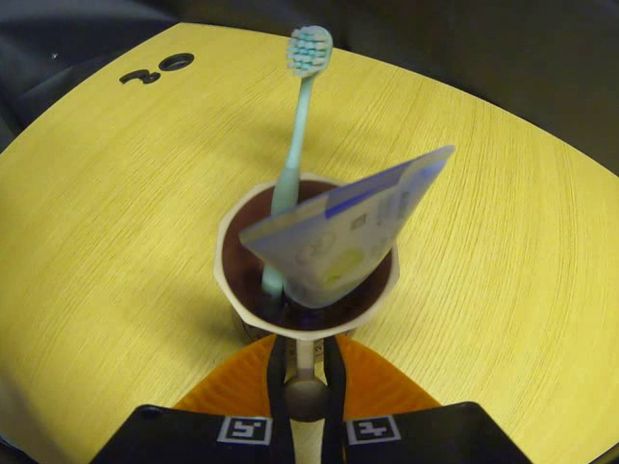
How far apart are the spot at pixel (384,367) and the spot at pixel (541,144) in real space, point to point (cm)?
Estimated: 37.7 cm.

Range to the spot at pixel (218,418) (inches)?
I'd say 2.7 in.

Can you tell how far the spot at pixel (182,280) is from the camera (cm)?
22.1 cm from the camera.

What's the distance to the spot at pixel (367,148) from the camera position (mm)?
It's about 285 mm away.

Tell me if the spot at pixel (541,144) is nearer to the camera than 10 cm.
No

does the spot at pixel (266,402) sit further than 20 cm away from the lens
No

